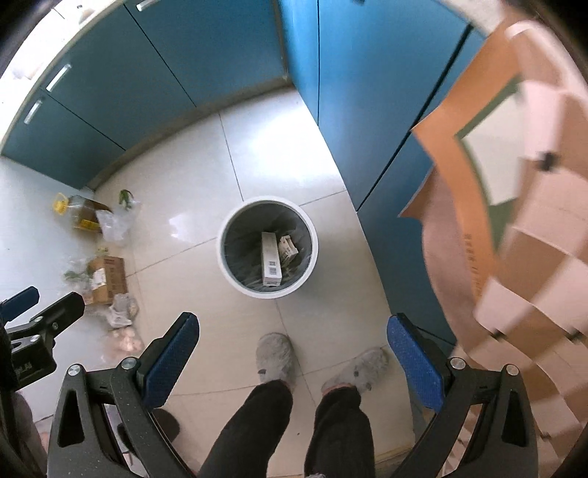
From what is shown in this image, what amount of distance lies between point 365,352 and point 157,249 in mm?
905

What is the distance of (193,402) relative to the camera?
746mm

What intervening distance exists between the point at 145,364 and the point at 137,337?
103.3cm

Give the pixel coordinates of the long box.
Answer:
(271, 263)

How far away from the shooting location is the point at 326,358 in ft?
2.395

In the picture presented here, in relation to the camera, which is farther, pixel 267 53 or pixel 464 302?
pixel 267 53

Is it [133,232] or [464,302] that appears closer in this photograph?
[464,302]

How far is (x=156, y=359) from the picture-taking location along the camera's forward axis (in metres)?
0.066

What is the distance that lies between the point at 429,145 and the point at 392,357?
2.512 ft

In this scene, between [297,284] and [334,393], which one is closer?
[297,284]

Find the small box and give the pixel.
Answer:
(289,250)

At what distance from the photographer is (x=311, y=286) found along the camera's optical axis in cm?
76.2

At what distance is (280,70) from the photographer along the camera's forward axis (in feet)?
2.407

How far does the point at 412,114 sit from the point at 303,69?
0.534 meters

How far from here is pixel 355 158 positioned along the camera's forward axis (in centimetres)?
50.4

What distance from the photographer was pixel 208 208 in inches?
32.53

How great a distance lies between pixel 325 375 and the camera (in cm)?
72.2

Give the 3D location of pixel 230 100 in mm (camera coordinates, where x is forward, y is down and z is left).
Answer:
(829, -656, 277)

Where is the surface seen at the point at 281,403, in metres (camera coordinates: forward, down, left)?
(0.531, 0.440, 0.031)
